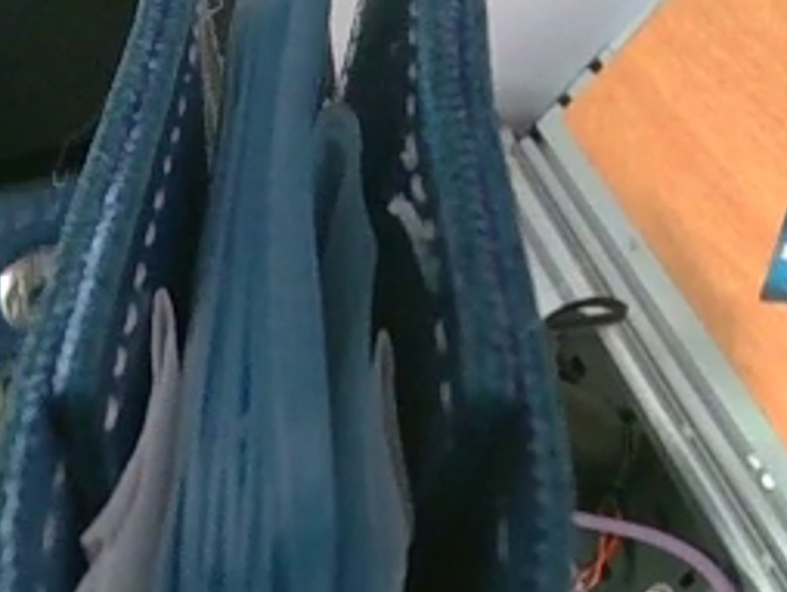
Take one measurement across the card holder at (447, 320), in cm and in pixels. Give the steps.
Actual span ≈ 2.8 cm
Edges: (4, 423), (559, 423)
Span in pixels = 559 − 4 = 555 px
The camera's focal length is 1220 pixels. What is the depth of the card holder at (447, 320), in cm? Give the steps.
Depth = focal length × actual span / span in pixels = 1220 × 2.8 / 555 = 6.2 cm
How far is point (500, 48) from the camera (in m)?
0.829
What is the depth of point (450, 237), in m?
0.067
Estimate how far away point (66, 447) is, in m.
0.064
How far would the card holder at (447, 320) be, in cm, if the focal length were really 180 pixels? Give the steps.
Depth = focal length × actual span / span in pixels = 180 × 2.8 / 555 = 0.9 cm
